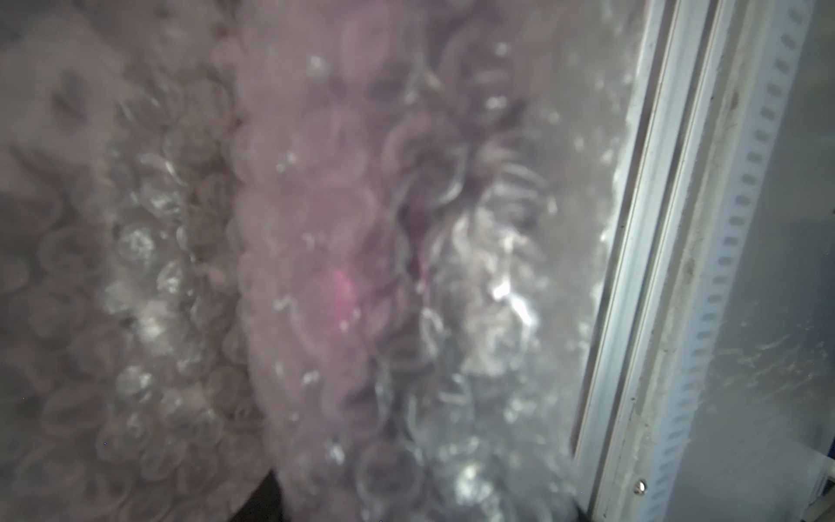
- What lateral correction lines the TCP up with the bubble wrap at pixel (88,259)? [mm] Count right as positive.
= -67
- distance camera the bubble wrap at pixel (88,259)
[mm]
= 61
